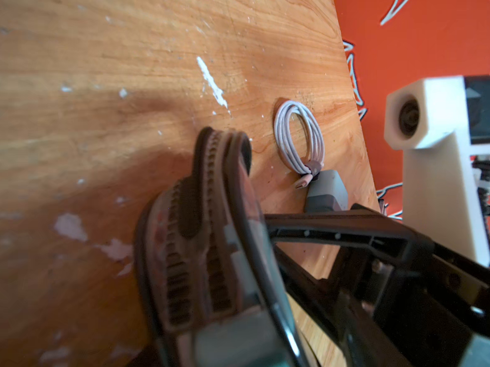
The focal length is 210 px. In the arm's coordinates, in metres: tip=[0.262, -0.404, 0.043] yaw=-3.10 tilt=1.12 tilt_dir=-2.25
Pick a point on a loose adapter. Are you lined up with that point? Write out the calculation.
Loose adapter: pixel (326, 190)
Spot straight below the gripper: (230, 291)
Offset right in the image ~ 0.084 m
Offset up in the image ~ 0.065 m
Image right, in the arm's axes = (cos(yaw), sin(yaw)) = (cos(-3.10), sin(-3.10)) = (-0.999, -0.042)
Image up, in the arm's axes = (-sin(yaw), cos(yaw)) = (0.042, -0.999)
Move = offset right * image right + offset up * image up = 0.084 * (-0.999, -0.042) + 0.065 * (0.042, -0.999) = (-0.081, -0.068) m
New position = tip + move = (0.262, -0.404) + (-0.081, -0.068) = (0.181, -0.472) m
Distance to move = sqrt((-0.081)**2 + (-0.068)**2) = 0.106 m
Lined up (within 0.02 m)? 0.106 >= 0.02, so no
